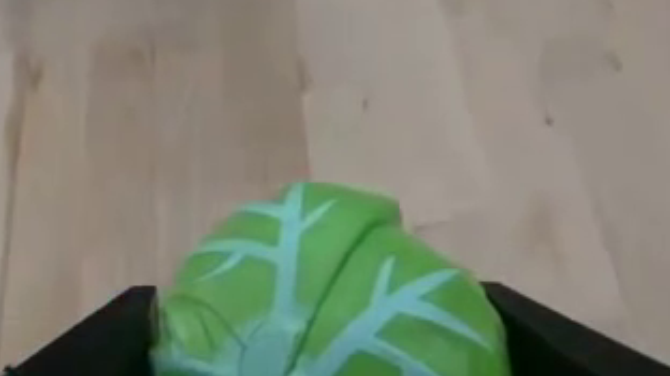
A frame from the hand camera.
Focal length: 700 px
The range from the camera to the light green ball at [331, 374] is 0.076 m.
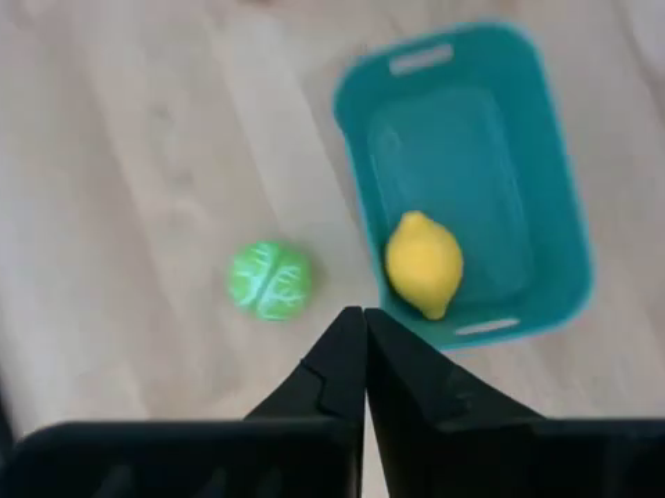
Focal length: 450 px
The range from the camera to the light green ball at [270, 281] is 0.259 m.
